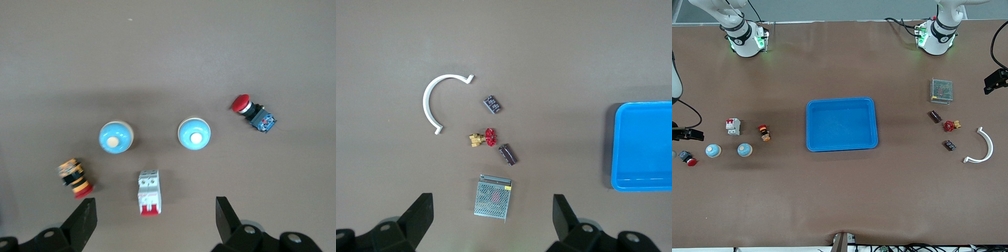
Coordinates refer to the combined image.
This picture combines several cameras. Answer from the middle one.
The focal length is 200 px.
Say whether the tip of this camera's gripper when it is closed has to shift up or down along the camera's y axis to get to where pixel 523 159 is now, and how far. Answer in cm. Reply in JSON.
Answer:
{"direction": "down", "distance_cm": 3.4}

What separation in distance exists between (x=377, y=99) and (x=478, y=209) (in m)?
0.447

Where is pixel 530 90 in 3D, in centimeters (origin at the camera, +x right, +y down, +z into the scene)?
(7.1, -10.6, 58.2)

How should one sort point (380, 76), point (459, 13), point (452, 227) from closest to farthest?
point (459, 13)
point (380, 76)
point (452, 227)

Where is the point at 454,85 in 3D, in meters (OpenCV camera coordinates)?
(-0.149, -0.123, 0.584)

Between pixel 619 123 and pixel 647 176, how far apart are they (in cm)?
21.0

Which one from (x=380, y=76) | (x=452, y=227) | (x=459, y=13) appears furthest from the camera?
(x=452, y=227)

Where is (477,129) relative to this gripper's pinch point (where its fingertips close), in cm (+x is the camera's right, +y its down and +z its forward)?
(-7.2, -5.9, 44.2)

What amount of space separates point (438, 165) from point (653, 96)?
667 mm

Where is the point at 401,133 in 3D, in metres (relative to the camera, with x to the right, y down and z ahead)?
(-0.314, 0.015, 0.613)

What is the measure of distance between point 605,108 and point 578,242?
566 mm

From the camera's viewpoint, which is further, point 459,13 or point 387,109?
point 387,109

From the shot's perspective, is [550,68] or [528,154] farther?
[528,154]

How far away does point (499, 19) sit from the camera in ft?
1.799

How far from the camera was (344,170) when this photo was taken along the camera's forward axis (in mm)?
639

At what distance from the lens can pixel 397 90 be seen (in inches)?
23.23

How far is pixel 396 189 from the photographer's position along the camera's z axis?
647 mm

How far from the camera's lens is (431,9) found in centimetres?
54.7

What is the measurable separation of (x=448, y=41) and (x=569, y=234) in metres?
0.579

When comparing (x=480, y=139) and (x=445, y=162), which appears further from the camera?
(x=445, y=162)

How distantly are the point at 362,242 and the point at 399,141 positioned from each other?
0.577m

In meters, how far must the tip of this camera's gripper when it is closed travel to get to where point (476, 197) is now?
0.469

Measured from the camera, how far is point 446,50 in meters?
0.566

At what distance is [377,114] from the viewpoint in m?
0.604

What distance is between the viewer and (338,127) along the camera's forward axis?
0.613m

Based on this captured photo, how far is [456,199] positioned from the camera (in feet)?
2.131

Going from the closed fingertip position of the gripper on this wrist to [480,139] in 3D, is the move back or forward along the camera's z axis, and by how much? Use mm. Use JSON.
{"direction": "forward", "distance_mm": 422}
